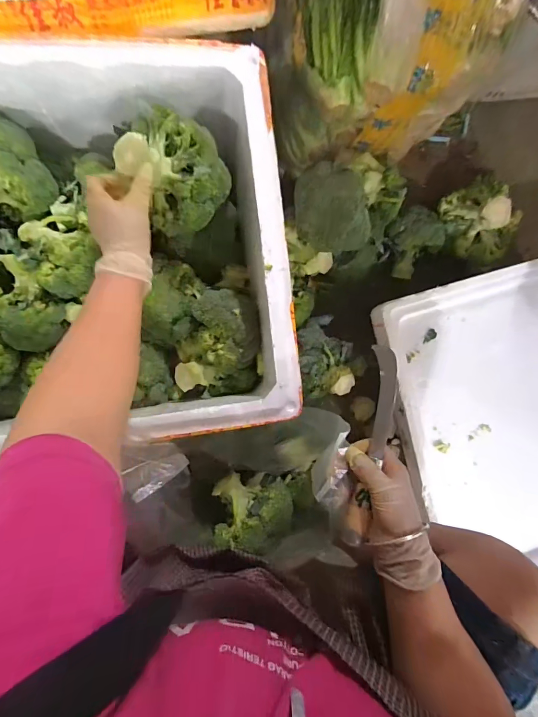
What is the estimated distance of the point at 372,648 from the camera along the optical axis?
353 millimetres

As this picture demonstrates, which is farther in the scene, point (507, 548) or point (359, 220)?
point (359, 220)

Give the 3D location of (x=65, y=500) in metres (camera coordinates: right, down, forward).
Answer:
(-0.122, 0.086, 0.216)

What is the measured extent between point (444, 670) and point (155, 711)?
26.3 centimetres

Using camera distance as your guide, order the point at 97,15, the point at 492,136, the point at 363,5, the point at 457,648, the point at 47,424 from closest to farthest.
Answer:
the point at 47,424
the point at 457,648
the point at 97,15
the point at 363,5
the point at 492,136

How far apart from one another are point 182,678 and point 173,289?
0.433 m

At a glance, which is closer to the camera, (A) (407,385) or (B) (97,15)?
(B) (97,15)

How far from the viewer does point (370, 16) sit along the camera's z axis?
1.653 feet

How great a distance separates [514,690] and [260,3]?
0.809 metres

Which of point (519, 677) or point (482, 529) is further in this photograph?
point (482, 529)

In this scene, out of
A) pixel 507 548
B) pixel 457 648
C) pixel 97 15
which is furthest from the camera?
pixel 97 15

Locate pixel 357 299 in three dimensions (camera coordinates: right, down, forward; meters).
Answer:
(0.176, -0.117, 0.733)

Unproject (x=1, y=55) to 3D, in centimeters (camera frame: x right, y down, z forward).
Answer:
(-29.5, -33.3, 42.9)

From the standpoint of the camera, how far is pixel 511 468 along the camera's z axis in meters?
0.743

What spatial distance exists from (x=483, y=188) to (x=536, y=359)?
1.147 feet

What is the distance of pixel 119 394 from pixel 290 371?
19.9 centimetres

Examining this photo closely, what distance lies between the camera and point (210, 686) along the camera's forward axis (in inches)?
8.25

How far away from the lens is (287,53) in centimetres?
56.1

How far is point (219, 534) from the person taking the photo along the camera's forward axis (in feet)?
1.633

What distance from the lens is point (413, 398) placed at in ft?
2.050

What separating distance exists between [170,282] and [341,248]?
26.7cm

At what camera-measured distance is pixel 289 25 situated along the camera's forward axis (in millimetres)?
552

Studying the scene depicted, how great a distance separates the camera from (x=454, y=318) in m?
0.671
